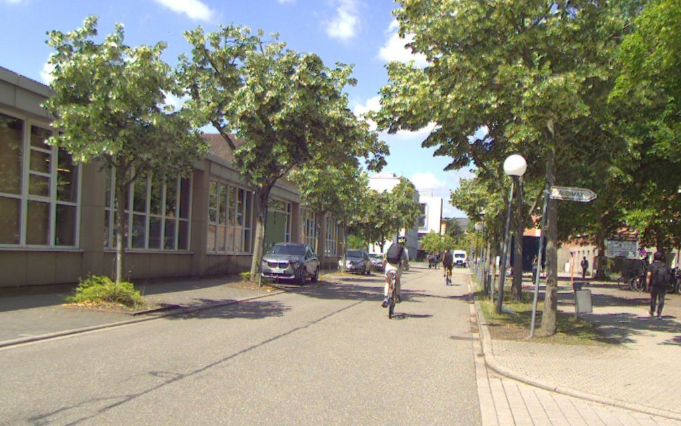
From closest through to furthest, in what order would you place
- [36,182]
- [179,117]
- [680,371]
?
[680,371], [179,117], [36,182]

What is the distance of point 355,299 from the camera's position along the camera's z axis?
673 inches

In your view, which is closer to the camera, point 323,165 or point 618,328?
point 618,328

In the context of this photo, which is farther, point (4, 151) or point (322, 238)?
point (322, 238)

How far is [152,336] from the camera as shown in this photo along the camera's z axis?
29.5 feet

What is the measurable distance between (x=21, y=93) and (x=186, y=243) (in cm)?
1100

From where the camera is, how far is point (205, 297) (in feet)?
51.7

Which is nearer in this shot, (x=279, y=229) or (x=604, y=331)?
(x=604, y=331)

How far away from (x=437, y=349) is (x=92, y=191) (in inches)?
476

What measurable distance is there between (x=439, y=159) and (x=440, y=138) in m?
0.75

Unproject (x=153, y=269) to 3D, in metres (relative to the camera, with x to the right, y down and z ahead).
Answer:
(-6.57, 1.88, 22.38)

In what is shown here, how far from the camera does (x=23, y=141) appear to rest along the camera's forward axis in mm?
15673

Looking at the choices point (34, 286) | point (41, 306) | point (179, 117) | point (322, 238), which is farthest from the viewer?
point (322, 238)

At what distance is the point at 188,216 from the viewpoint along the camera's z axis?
2539 centimetres

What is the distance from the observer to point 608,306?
17895 mm

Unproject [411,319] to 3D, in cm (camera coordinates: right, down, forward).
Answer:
(144, 211, 1339)

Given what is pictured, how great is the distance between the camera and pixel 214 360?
7.43 meters

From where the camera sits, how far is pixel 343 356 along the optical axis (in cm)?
839

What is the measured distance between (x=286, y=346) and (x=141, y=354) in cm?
207

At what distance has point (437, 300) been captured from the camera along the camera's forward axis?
18.9 m

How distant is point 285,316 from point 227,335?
2.85 m

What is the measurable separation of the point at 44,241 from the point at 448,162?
47.7 feet

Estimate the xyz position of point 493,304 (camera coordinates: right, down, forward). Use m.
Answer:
(3.80, 2.19, 16.49)
